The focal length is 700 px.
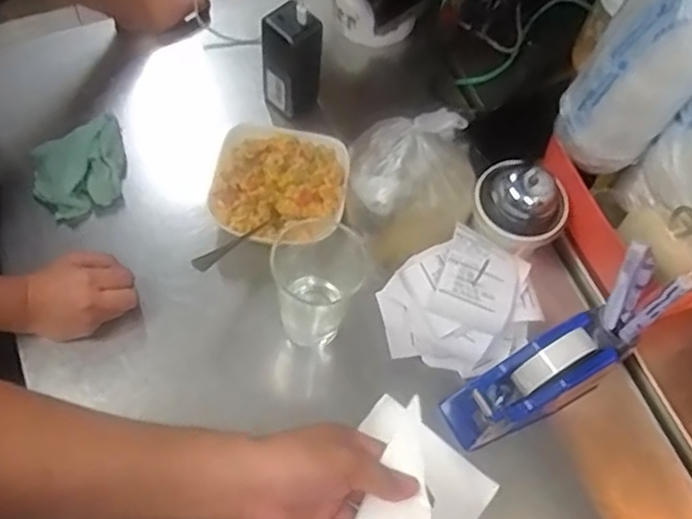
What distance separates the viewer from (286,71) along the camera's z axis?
82.4 cm

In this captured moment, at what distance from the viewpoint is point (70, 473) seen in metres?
0.40

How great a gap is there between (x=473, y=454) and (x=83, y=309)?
16.30 inches

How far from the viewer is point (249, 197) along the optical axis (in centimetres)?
77.8

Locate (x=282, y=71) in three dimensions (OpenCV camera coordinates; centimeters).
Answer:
(-7.6, -21.9, 82.5)

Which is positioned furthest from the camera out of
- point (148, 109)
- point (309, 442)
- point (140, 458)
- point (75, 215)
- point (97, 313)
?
point (148, 109)

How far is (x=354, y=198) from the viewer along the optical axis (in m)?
0.74

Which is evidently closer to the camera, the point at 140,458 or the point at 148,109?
the point at 140,458

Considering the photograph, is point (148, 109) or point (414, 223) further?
point (148, 109)

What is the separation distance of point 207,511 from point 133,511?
0.151ft

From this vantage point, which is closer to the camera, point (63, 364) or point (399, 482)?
point (399, 482)

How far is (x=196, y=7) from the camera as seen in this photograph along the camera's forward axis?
92.3cm

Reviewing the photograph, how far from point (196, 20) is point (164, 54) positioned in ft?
0.20

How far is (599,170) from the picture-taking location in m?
0.73

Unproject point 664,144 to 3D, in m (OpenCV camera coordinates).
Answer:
(0.300, -0.108, 0.686)

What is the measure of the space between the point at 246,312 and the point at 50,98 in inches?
14.86

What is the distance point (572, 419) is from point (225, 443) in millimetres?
423

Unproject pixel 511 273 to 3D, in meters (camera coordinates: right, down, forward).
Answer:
(0.167, 0.015, 0.725)

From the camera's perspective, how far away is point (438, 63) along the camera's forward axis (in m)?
0.94

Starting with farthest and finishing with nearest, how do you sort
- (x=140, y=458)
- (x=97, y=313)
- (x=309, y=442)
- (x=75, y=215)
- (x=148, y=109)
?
(x=148, y=109) > (x=75, y=215) > (x=97, y=313) > (x=309, y=442) > (x=140, y=458)

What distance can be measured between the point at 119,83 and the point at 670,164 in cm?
65.5

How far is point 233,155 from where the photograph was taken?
790 mm

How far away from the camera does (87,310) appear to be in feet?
2.22
